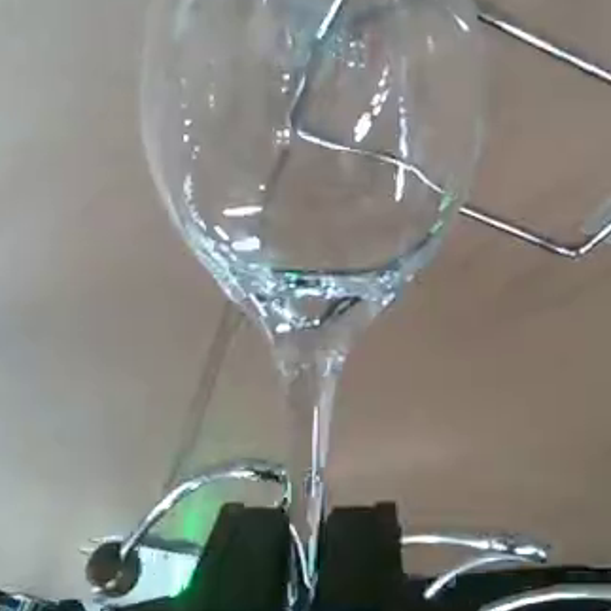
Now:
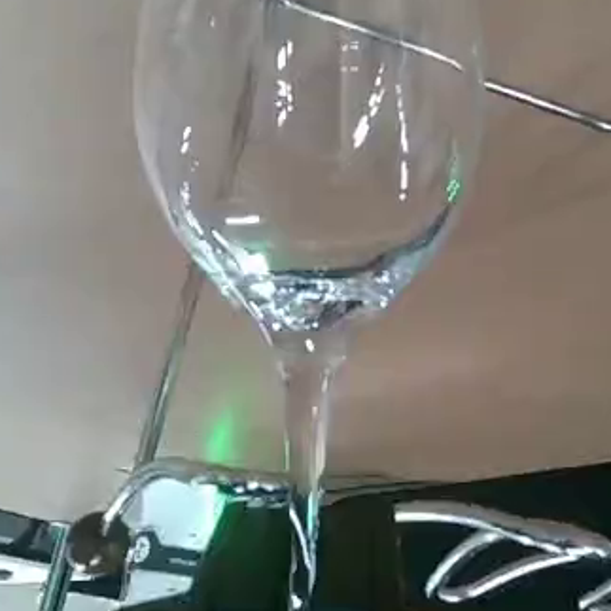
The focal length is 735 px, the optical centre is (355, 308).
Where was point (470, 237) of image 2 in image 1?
[441, 335]
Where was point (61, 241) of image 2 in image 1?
[71, 310]
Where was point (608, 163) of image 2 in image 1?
[563, 280]
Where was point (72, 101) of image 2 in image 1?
[102, 190]
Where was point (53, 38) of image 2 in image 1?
[94, 138]
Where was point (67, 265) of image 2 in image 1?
[72, 333]
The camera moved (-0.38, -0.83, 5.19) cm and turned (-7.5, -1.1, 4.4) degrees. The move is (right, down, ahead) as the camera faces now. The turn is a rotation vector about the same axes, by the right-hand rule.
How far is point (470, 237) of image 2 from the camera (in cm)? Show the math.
Match in image 1: (441, 335)
Lens distortion: small
Corrected for the turn = (441, 335) rotated by (7.5, 1.1, -4.4) degrees = (454, 231)
Parallax in x = 454 − 470 = -16 px
Pixels from centre = 454 − 355 = 99 px
Depth = (focal length × move right − pixels from centre × move ahead) ÷ parallax = (735 × (-0.38) − 99 × 5.19) ÷ (-16) = (-279.3 − 513.81) ÷ (-16) = -793.11 ÷ (-16) = 49.6 cm
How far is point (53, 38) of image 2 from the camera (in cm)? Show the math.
Match in image 1: (94, 138)
Lens distortion: small
Corrected for the turn = (94, 138) rotated by (7.5, 1.1, -4.4) degrees = (84, 56)
Parallax in x = 84 − 53 = 31 px
Pixels from centre = 84 − 355 = -271 px
Depth = (focal length × move right − pixels from centre × move ahead) ÷ parallax = (735 × (-0.38) − (-271) × 5.19) ÷ 31 = (-279.3 − (-1406.49)) ÷ 31 = 1127.19 ÷ 31 = 36.4 cm
